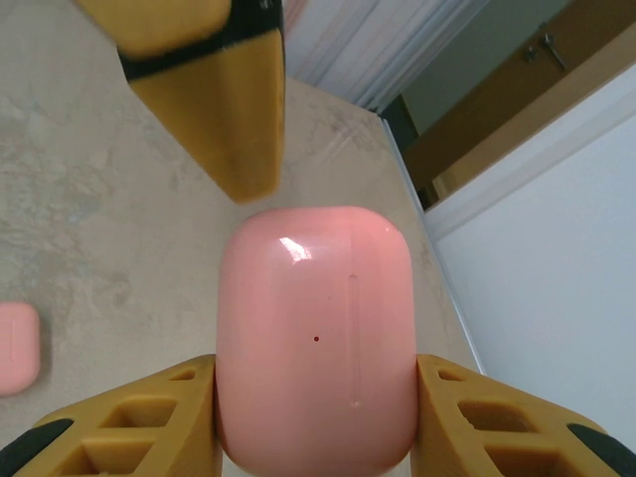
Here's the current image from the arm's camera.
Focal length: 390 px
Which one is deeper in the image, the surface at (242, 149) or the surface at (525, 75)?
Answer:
surface at (525, 75)
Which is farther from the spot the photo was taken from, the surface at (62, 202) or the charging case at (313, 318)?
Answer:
surface at (62, 202)
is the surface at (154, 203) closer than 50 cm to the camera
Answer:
yes
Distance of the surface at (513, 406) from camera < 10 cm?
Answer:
yes
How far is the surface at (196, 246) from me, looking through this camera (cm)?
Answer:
38.6
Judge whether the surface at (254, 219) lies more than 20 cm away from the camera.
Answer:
no
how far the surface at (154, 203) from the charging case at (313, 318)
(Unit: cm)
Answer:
34.6
